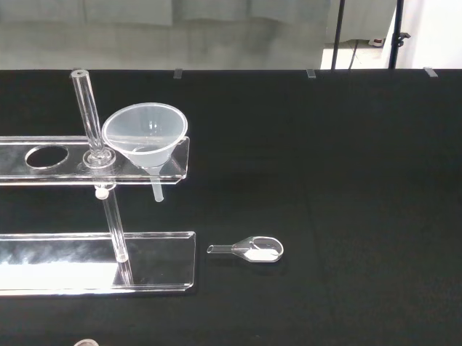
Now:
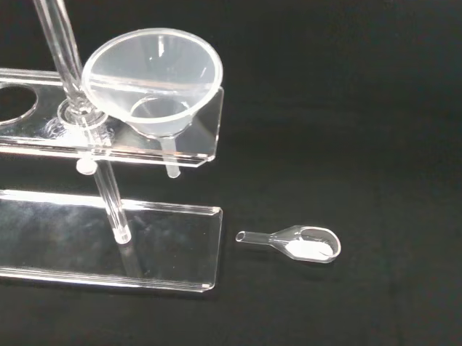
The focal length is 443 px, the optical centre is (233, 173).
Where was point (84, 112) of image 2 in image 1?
[100, 158]
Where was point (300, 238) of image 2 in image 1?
[254, 246]
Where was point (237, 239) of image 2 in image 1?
[208, 251]
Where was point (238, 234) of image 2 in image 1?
[208, 248]
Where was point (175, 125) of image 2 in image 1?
[158, 158]
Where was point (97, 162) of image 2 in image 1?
[107, 193]
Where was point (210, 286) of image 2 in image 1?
[190, 284]
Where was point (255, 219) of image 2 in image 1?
[220, 239]
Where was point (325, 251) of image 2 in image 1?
[272, 255]
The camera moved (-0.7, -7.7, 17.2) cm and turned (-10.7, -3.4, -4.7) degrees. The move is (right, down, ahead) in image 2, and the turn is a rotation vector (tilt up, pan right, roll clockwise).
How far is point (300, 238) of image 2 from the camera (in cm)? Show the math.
In image 1: (254, 246)
Lens distortion: small
Corrected for the turn = (254, 246) rotated by (10.7, 3.4, 4.7) degrees = (277, 165)
Parallax in y = 165 - 238 = -73 px
Pixels from centre = 165 - 173 = -8 px
Depth = (focal length * move down - pixels from centre * move ahead) / parallax = (443 * (-7.7) - (-8) * 17.2) / (-73) = (-3411.1 - (-137.6)) / (-73) = -3273.5 / (-73) = 44.8 cm
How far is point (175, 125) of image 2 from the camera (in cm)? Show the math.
In image 1: (158, 158)
Lens distortion: small
Corrected for the turn = (158, 158) rotated by (10.7, 3.4, 4.7) degrees = (188, 69)
Parallax in y = 69 - 125 = -56 px
Pixels from centre = 69 - 173 = -104 px
Depth = (focal length * move down - pixels from centre * move ahead) / parallax = (443 * (-7.7) - (-104) * 17.2) / (-56) = (-3411.1 - (-1788.8)) / (-56) = -1622.3 / (-56) = 29.0 cm
